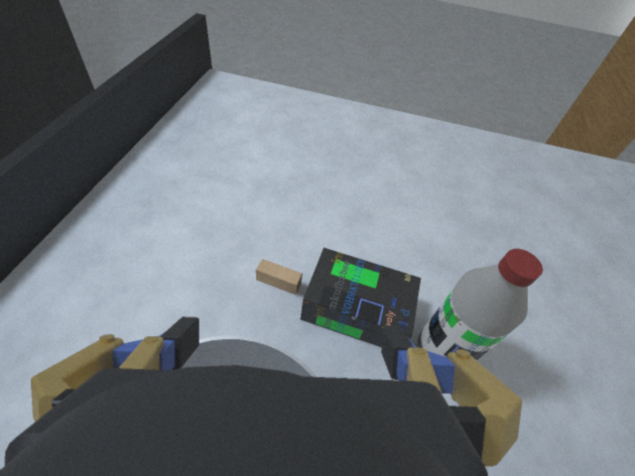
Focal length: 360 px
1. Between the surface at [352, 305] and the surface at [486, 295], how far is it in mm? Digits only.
140
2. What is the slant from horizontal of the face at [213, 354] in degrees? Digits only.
61
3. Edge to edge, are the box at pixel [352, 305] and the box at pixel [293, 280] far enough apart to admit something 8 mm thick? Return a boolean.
True
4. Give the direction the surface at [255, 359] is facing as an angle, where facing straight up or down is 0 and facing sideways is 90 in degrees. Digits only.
61
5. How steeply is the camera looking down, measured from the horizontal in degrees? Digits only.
50
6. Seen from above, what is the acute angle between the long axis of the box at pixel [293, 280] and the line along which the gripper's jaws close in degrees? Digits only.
18
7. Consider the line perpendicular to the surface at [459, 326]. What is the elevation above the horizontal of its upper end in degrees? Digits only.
0
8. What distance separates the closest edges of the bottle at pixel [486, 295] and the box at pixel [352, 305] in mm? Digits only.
18
